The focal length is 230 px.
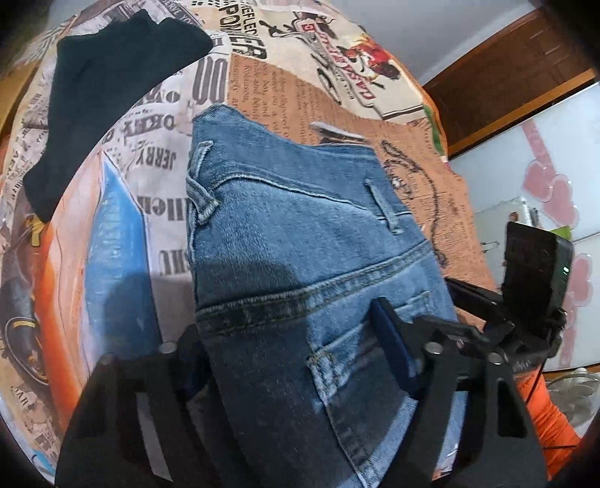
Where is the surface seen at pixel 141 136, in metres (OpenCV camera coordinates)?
(-0.114, -0.076, 0.123)

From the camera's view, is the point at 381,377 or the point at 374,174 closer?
the point at 381,377

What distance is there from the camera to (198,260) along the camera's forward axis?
0.092 meters

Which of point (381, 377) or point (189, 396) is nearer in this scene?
point (189, 396)

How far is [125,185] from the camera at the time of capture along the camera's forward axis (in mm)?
110

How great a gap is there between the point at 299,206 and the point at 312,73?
0.786 feet

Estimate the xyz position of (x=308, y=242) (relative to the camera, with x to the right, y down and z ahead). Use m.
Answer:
(0.004, 0.000, 0.115)

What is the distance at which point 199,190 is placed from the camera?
0.100 m

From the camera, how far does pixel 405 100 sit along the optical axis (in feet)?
1.250

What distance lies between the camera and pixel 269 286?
0.092 meters

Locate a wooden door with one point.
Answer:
(506,64)

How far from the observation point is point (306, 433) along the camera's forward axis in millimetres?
75

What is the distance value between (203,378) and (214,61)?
9.65 inches

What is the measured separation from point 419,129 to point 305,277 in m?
0.437

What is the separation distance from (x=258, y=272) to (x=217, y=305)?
0.072 ft

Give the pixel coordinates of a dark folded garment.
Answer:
[113,86]

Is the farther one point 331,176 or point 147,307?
point 331,176

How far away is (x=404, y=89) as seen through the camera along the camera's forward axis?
39.0cm

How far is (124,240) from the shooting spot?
0.102 metres
